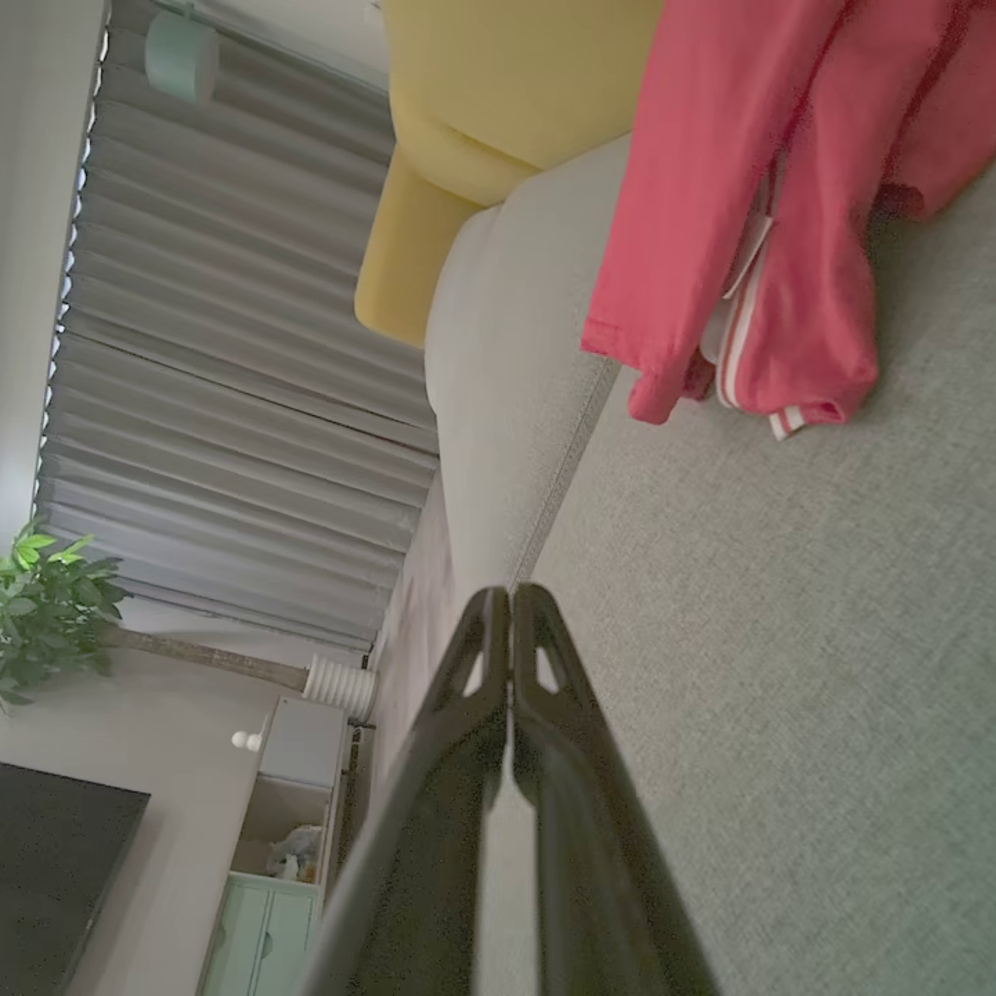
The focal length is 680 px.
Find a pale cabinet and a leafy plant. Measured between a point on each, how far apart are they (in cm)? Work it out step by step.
Pale cabinet: at (296, 773), depth ≈ 278.9 cm
Leafy plant: at (32, 607), depth ≈ 290.3 cm
Gap in the image plane ≈ 135.7 cm
Depth gap = 290.3 − 278.9 = 11.4 cm
Straight-line distance = √(gap in the image plane² + depth gap²) = √(135.7² + 11.4²) = 136.2 cm
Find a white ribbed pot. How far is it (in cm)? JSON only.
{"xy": [338, 682], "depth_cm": 346.9}
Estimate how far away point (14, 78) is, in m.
2.78
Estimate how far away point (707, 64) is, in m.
0.22
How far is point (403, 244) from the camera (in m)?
2.56
